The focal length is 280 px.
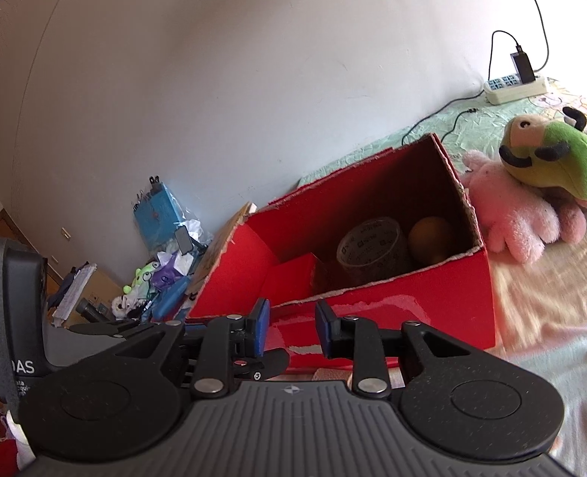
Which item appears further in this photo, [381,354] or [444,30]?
[444,30]

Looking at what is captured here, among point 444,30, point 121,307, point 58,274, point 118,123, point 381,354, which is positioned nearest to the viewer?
point 381,354

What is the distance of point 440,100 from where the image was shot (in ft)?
1.882

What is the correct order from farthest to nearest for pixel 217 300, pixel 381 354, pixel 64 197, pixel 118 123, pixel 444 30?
pixel 64 197 > pixel 118 123 > pixel 444 30 > pixel 217 300 > pixel 381 354

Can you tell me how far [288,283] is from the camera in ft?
1.234

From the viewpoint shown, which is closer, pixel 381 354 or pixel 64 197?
pixel 381 354

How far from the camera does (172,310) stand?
69.4cm

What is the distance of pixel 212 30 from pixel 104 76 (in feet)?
1.483

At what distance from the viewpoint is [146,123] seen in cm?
77.6

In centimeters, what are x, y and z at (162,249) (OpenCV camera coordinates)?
(-48.3, 4.0, 95.5)

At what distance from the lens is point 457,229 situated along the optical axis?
262mm

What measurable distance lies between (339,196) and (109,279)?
122.0 centimetres

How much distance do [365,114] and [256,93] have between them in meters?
0.289

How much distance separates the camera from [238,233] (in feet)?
1.312

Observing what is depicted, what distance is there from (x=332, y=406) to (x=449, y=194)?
0.324 meters

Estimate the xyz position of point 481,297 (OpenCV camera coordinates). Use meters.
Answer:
(0.127, 0.040, 0.155)

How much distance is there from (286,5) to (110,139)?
0.774 metres

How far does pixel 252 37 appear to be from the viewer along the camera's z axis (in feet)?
1.865

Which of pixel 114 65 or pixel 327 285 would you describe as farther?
pixel 114 65

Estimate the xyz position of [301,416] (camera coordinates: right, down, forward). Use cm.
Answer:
(0.2, 3.6, 4.8)

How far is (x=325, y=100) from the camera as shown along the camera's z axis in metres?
0.650

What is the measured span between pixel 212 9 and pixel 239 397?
811 millimetres

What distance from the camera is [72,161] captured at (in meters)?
0.940
